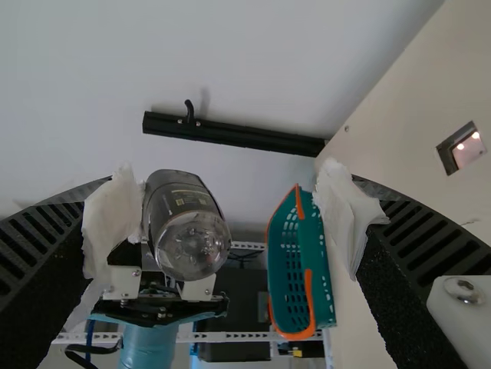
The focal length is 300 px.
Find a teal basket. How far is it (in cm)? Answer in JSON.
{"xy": [301, 247], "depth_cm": 71.8}
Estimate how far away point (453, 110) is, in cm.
41.7
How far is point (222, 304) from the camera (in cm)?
33.9
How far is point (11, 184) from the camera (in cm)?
106.2
